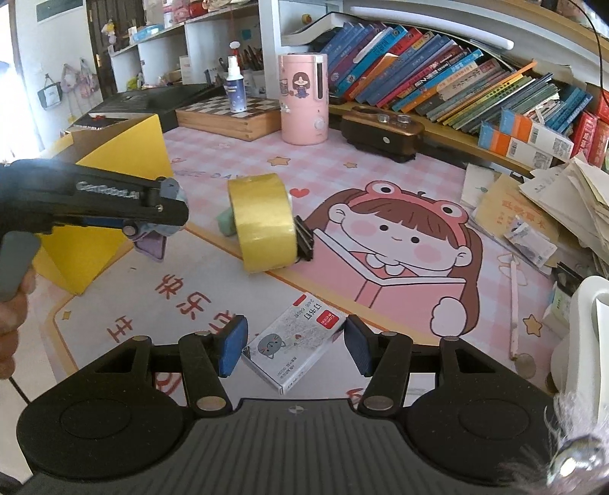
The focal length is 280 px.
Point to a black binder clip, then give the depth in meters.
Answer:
(305, 240), 0.272 meters

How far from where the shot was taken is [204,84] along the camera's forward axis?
2.402ft

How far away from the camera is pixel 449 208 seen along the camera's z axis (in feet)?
1.080

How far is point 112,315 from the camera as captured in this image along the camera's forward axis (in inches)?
9.04

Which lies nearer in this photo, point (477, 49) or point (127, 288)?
point (127, 288)

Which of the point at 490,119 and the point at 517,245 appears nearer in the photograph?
the point at 517,245

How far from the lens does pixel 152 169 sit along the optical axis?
0.331 meters

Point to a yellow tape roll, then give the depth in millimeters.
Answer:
[267,225], 212 millimeters

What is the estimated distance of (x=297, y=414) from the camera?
5.5 cm

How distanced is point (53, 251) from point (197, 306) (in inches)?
6.36

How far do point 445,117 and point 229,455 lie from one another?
0.604 meters

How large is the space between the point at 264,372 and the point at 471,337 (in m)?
0.180

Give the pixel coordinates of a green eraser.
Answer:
(227,223)

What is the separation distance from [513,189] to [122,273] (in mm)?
547

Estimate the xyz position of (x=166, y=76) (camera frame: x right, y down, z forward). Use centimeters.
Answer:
(-56.3, -77.9, 99.1)

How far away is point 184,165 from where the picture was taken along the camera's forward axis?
452 millimetres

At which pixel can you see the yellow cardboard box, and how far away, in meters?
(126,152), 0.279 meters

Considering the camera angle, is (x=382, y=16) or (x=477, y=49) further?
(x=382, y=16)

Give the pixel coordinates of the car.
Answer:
(173,194)

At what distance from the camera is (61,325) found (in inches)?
8.56

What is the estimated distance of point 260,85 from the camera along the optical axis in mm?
764

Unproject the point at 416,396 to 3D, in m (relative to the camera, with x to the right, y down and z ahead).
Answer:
(0.085, 0.100, 0.165)
